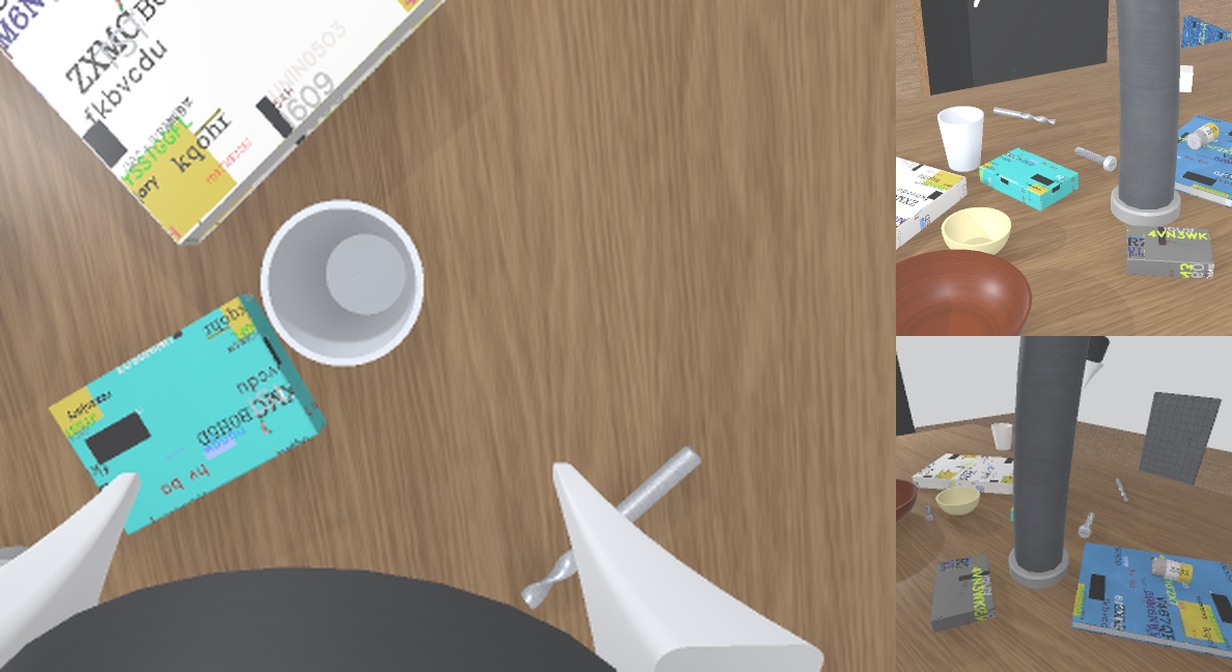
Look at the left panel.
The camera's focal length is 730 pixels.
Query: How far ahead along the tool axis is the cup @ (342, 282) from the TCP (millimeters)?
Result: Estimated 223 mm.
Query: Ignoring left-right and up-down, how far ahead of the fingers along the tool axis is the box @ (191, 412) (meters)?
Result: 0.189 m in the pointing direction.
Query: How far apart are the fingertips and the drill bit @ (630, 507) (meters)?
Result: Around 0.260 m to the drill bit @ (630, 507).
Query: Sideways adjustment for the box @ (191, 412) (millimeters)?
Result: Estimate: 88 mm to the left.
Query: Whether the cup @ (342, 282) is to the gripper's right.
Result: No
